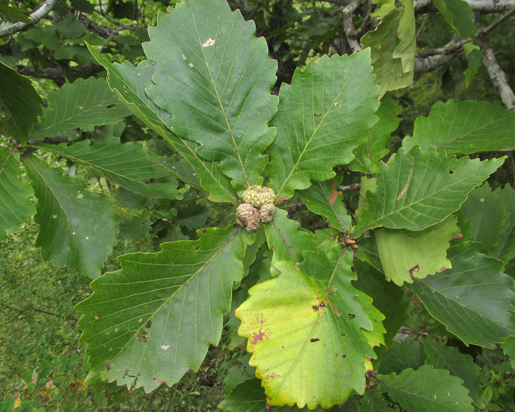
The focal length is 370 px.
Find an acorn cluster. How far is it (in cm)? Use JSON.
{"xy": [256, 207], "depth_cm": 23.6}
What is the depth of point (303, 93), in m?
0.24
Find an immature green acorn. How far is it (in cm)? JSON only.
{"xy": [258, 196], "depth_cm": 23.5}
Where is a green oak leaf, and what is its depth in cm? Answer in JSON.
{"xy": [162, 309], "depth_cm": 21.4}
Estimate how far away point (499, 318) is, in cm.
23.5
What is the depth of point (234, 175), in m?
0.24
